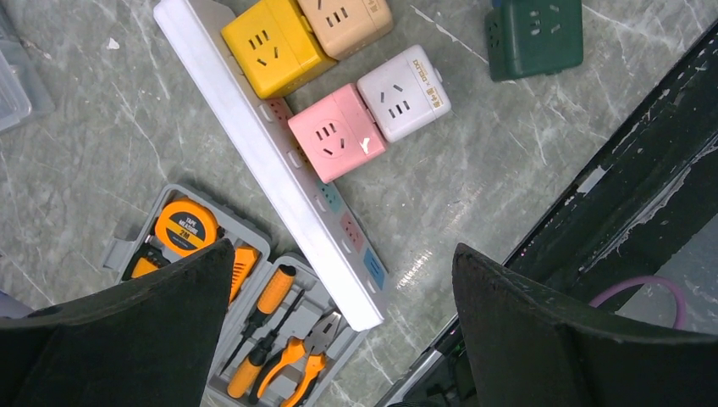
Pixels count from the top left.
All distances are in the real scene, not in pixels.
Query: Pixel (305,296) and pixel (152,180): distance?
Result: approx. 19.9 cm
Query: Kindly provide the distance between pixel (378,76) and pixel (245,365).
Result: approx. 33.1 cm
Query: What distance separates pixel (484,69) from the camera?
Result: approx. 32.7 cm
